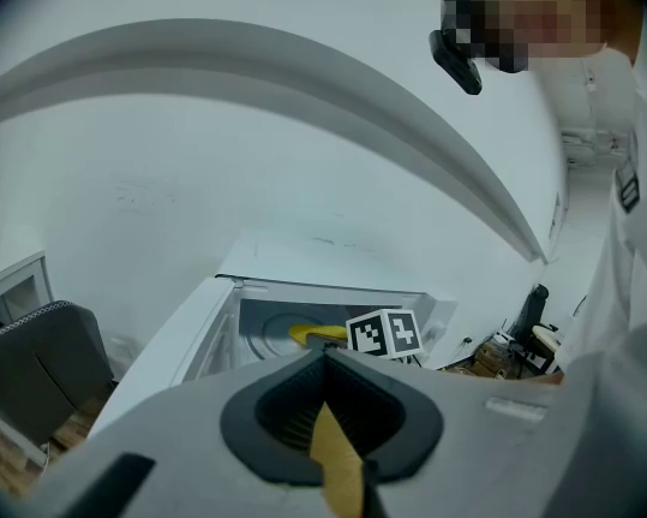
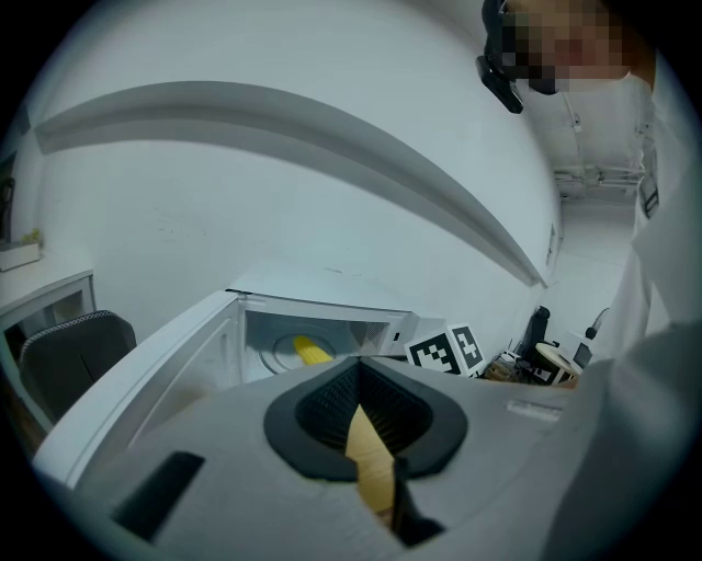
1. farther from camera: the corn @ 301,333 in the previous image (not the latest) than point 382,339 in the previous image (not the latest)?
yes
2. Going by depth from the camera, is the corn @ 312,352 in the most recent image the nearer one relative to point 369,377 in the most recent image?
no
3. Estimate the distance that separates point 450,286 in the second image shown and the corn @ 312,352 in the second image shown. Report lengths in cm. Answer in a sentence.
Point 450,286 in the second image shown and the corn @ 312,352 in the second image shown sit about 87.9 cm from each other.
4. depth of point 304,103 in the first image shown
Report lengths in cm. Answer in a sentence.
The range from the camera to point 304,103 in the first image shown is 46.8 cm.
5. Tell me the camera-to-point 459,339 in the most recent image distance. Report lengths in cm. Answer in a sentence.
The range from the camera to point 459,339 in the most recent image is 17.5 cm.
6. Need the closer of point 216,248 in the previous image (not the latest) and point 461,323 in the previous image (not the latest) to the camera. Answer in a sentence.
From the camera's viewpoint, the closer of point 216,248 in the previous image (not the latest) and point 461,323 in the previous image (not the latest) is point 216,248 in the previous image (not the latest).
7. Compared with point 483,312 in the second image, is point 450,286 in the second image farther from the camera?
no
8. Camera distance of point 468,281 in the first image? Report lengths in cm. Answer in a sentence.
Relative to the camera, point 468,281 in the first image sits at a depth of 100.7 cm.
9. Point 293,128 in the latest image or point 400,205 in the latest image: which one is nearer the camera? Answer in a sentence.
Measured from the camera, the closer of point 293,128 in the latest image and point 400,205 in the latest image is point 293,128 in the latest image.
